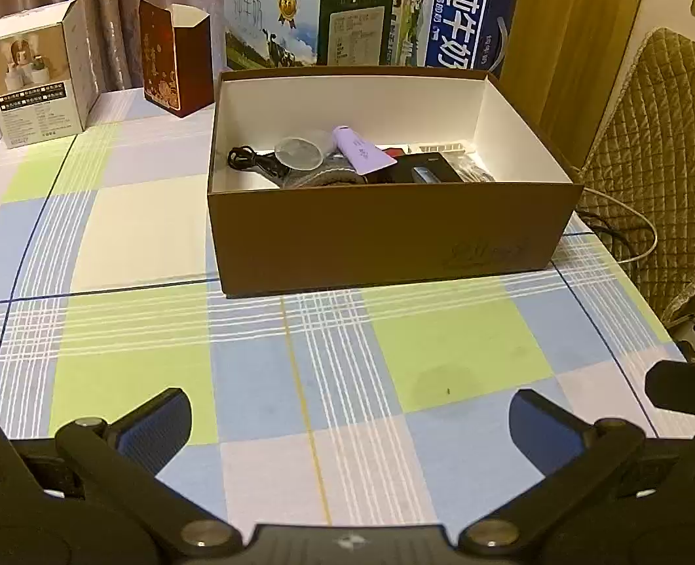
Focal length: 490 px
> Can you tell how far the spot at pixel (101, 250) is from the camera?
18.8 inches.
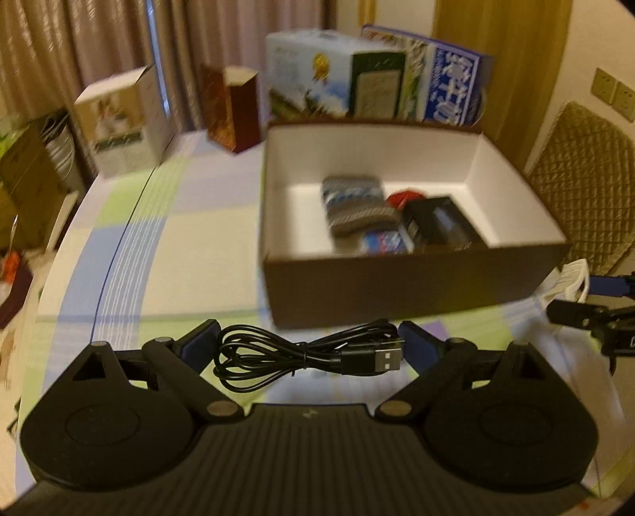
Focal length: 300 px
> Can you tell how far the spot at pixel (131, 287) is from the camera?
13.1 inches.
